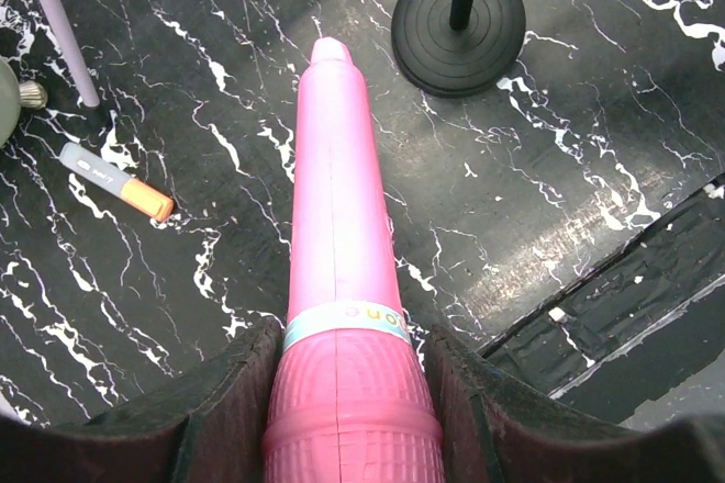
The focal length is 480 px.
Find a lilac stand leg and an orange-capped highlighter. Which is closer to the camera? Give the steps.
Lilac stand leg: at (69, 49), depth ≈ 37.2 cm
Orange-capped highlighter: at (147, 200), depth ≈ 43.5 cm
Comparison: 37.2 < 43.5
Closer: lilac stand leg
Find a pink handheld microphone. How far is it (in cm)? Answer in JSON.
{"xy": [354, 434], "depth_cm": 9.9}
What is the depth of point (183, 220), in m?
0.449
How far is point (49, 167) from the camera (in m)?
0.459
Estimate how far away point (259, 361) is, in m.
0.113
